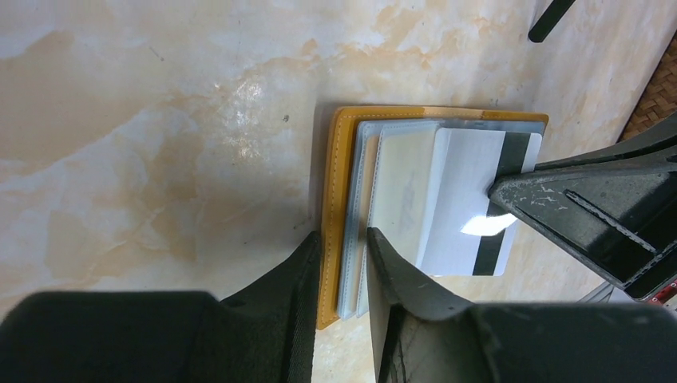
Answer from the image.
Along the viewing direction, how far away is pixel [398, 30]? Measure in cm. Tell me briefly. Seen from the camera, pixel [398, 30] lies at a depth of 14.4 centimetres.
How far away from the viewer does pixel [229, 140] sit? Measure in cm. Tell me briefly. From the viewpoint of this photo, pixel [229, 140] is 11.5 centimetres away.
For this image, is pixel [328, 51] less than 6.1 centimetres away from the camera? No
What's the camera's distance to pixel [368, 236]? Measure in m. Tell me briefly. Pixel [368, 236] has a depth from the camera of 0.138 metres.
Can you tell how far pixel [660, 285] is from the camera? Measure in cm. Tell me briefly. The distance from the camera to pixel [660, 285] is 16.2 centimetres.
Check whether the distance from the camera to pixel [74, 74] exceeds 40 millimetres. Yes
